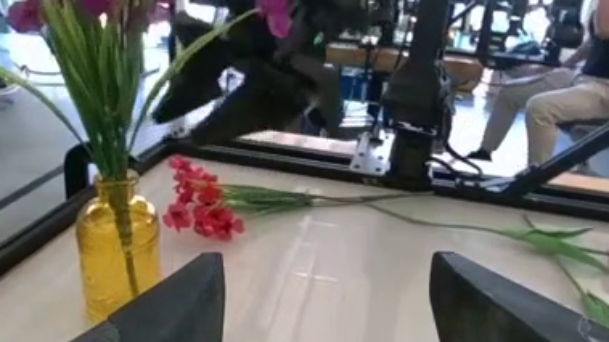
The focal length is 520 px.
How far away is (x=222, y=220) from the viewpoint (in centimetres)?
56.9

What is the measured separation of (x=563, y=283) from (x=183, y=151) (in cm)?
53.6

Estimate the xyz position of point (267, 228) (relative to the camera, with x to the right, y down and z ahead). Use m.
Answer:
(-0.044, 0.068, 0.604)

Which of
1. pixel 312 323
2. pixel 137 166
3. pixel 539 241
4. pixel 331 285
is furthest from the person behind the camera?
pixel 137 166

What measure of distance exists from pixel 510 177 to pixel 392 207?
192 mm

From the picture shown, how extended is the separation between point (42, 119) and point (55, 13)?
315.9 centimetres

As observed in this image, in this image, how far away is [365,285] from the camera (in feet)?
1.694

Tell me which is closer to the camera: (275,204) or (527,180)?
(275,204)

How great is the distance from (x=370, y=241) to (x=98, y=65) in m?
0.374

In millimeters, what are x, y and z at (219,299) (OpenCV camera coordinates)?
(-16, 24, 97)

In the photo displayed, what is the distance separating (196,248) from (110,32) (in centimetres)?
28.3

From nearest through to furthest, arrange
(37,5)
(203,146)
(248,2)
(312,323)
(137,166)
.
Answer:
(37,5)
(248,2)
(312,323)
(137,166)
(203,146)

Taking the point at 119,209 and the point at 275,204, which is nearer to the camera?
the point at 119,209

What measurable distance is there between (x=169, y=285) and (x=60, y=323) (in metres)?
0.391

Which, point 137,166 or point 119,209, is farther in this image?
point 137,166

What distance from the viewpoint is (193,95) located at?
385 mm

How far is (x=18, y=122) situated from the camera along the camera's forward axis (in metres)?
3.008

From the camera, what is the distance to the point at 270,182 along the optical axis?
0.728m

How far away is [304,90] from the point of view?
0.382 m

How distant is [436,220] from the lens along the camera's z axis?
66.8 cm

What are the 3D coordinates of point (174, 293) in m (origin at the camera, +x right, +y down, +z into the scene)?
(-0.021, 0.020, 0.084)

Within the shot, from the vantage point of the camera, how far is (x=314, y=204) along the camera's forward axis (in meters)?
0.677

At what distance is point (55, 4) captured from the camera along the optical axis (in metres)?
0.310
